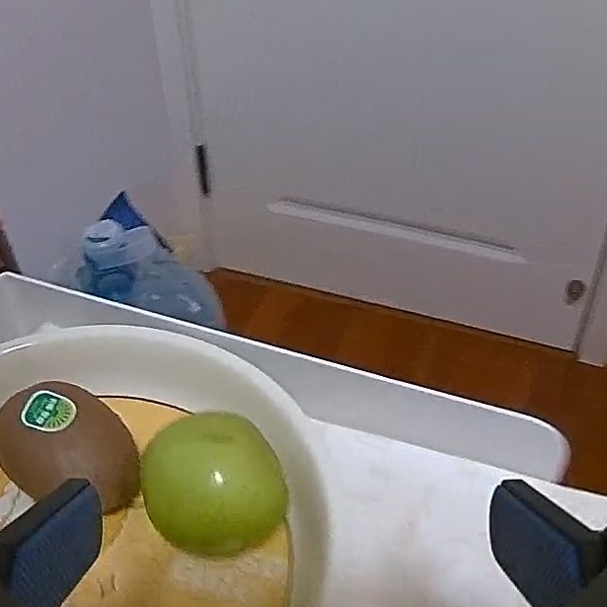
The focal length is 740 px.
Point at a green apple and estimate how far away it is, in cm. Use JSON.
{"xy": [211, 474], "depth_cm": 24.0}
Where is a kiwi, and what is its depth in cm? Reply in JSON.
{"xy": [52, 433], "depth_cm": 26.4}
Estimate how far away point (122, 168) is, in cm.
125.5
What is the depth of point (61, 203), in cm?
111.7
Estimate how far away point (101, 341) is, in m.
0.314
